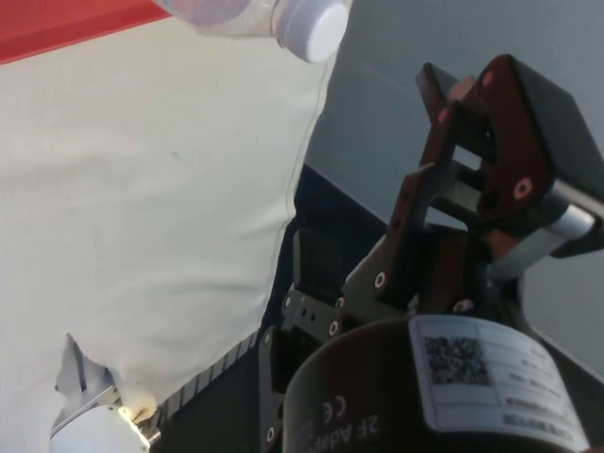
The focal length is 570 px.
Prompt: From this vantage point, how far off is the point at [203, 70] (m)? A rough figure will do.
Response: Close to 0.59 meters.

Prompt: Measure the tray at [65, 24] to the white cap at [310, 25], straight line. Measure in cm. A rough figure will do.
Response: Around 25 centimeters.

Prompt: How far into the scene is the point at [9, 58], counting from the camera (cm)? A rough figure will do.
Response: Approximately 40 centimeters.

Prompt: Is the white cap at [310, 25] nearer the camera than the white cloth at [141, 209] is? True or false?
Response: true

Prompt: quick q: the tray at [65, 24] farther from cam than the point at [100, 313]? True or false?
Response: false

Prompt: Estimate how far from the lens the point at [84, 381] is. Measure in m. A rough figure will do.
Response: Approximately 0.80 meters.

